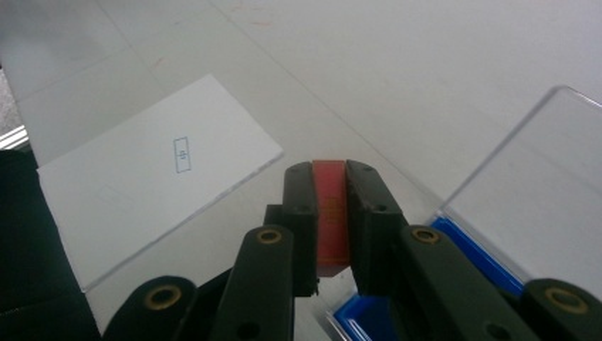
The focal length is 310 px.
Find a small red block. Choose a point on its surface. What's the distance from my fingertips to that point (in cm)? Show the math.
Where the fingertips would meet: at (324, 193), depth ~ 11.2 cm
Small red block: at (331, 228), depth ~ 9.3 cm
Forward = object depth - fingertip depth = 9.3 - 11.2 = -1.9 cm
Right of the fingertips ~ 0.1 cm
Down from the fingertips ~ 0.9 cm
Straight-line distance = sqrt(forward**2 + right**2 + down**2) = sqrt((-1.9)**2 + 0.1**2 + 0.9**2) = 2.1 cm
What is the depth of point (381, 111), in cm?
23.2
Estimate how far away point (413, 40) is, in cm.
27.0
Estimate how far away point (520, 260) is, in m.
0.172
